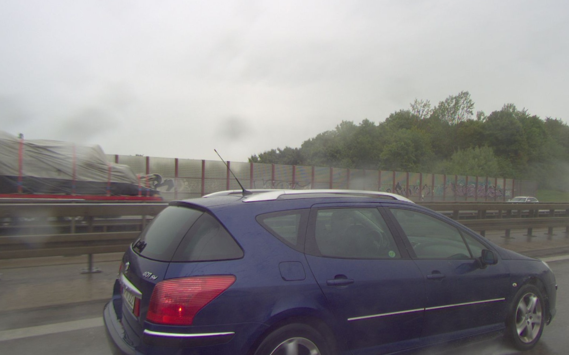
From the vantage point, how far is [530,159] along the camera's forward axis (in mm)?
69369

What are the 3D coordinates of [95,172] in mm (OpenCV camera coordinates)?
(-6773, -183, 13915)

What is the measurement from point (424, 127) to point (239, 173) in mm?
49891

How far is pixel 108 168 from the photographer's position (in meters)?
14.1

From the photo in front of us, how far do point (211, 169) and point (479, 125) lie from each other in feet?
193

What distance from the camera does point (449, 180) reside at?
145 ft

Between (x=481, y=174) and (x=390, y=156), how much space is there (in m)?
14.7

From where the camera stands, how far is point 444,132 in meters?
71.1

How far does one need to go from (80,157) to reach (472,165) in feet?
191

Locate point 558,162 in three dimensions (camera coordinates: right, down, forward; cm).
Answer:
(5174, -265, 7363)

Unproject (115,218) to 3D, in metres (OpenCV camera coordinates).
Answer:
(-0.94, 0.22, 2.14)

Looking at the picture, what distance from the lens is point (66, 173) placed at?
1333 centimetres

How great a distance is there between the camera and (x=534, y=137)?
2788 inches

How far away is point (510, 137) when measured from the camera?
67.0 metres

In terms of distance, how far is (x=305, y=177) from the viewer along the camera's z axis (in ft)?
112

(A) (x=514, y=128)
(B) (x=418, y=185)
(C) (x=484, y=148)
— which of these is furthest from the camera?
(A) (x=514, y=128)

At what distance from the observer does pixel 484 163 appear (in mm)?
60391

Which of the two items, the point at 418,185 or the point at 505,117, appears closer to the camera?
the point at 418,185

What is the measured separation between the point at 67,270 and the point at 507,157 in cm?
7265

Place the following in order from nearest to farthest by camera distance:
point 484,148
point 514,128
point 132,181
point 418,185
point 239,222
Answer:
point 239,222
point 132,181
point 418,185
point 484,148
point 514,128

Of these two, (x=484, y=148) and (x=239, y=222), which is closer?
(x=239, y=222)

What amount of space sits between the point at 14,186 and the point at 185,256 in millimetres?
13456

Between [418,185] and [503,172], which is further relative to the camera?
[503,172]
